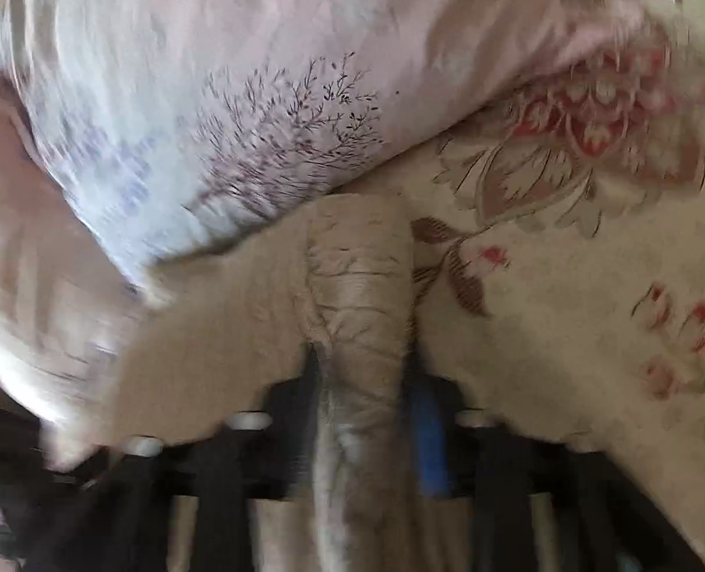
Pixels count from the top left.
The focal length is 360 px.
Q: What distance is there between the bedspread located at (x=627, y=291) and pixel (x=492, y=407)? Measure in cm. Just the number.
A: 7.0
